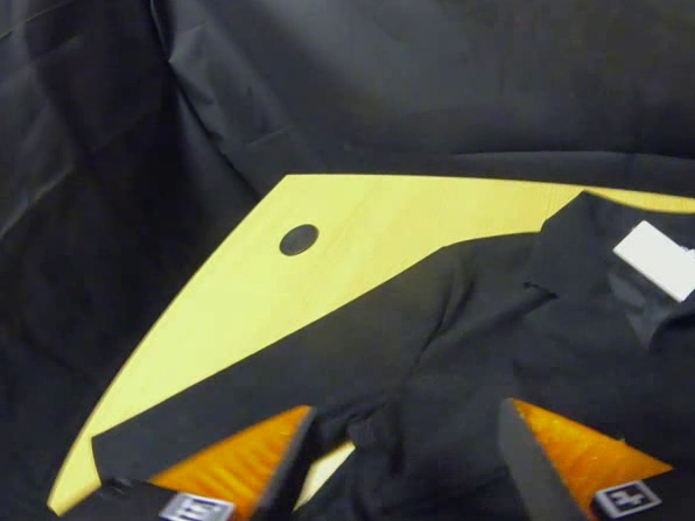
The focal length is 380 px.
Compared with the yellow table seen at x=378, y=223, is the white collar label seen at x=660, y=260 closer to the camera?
Yes.
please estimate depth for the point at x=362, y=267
36.7 cm.
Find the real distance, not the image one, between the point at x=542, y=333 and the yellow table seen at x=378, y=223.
21.6 cm.
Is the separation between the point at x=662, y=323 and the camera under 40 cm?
Yes.
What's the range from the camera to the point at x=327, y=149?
67.7 cm.
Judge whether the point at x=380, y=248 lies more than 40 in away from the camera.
No.
